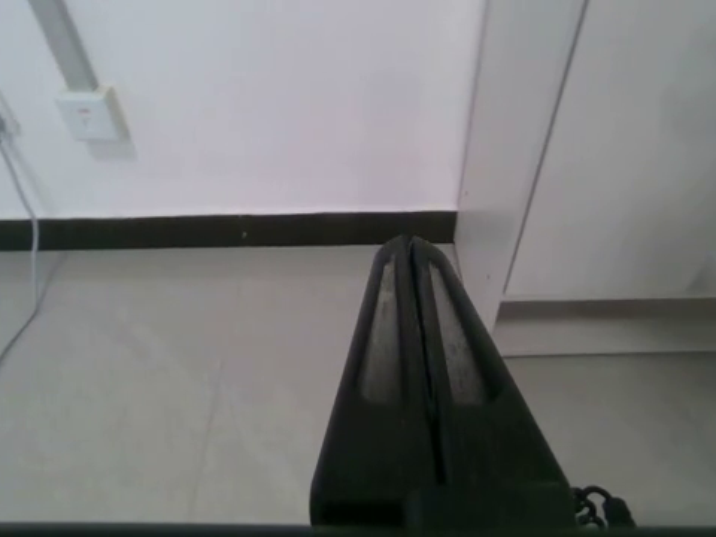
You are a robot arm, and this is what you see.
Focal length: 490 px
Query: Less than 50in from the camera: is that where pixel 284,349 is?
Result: yes
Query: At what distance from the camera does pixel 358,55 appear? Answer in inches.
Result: 27.5
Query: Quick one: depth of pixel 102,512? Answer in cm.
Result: 60.2
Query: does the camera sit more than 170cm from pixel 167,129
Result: no
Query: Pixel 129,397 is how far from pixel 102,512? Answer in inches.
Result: 6.4
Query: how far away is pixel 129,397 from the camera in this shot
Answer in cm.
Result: 71.4
